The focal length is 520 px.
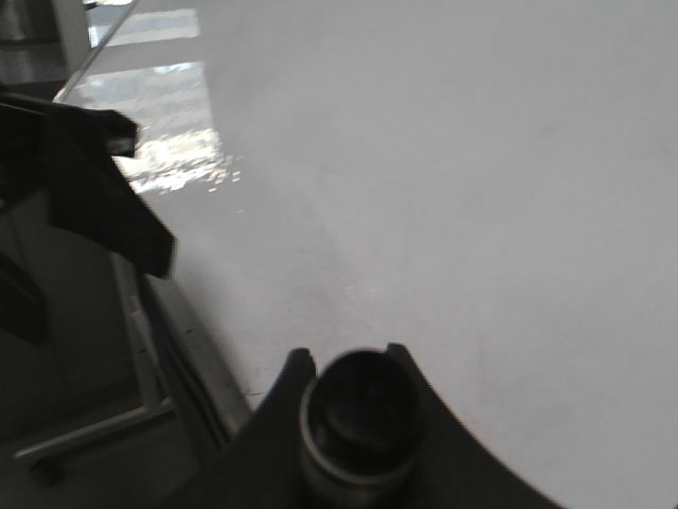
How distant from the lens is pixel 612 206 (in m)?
0.247

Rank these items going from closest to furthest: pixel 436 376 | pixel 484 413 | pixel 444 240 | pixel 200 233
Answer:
pixel 484 413 < pixel 436 376 < pixel 444 240 < pixel 200 233

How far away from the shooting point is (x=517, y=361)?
0.243m

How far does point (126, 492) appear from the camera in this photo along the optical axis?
1.094 meters

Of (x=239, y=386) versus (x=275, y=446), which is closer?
(x=275, y=446)

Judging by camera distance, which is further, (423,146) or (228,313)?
(228,313)

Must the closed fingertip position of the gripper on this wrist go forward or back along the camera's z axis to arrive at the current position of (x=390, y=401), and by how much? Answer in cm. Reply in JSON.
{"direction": "back", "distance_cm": 4.5}

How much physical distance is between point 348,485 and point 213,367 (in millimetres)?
306

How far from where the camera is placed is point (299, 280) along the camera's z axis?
35.0 cm

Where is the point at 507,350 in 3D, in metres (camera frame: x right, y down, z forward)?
(0.078, 0.051, 0.247)

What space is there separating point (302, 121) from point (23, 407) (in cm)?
99.7

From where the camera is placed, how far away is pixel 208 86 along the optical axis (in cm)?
53.0

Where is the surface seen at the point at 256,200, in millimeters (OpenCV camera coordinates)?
(-69, -34, 414)

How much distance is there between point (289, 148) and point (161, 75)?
27.2 centimetres

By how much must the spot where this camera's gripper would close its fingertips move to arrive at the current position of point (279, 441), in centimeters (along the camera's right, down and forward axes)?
(-1.0, -0.3, -4.1)

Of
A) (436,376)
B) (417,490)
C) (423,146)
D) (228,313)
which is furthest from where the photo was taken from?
(228,313)

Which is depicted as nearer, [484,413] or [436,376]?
[484,413]

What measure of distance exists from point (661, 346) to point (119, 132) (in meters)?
0.266

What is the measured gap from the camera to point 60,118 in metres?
0.201

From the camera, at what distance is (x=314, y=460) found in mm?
69

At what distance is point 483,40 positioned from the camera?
0.335 m

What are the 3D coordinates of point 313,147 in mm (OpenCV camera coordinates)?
(-23, -73, 398)

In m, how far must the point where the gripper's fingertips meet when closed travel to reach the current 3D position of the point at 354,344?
0.187

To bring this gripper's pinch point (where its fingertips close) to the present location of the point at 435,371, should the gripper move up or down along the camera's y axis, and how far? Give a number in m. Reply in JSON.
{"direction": "down", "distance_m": 0.033}

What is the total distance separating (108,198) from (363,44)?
273 millimetres

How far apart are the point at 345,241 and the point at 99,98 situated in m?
0.487

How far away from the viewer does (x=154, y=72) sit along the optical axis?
610mm
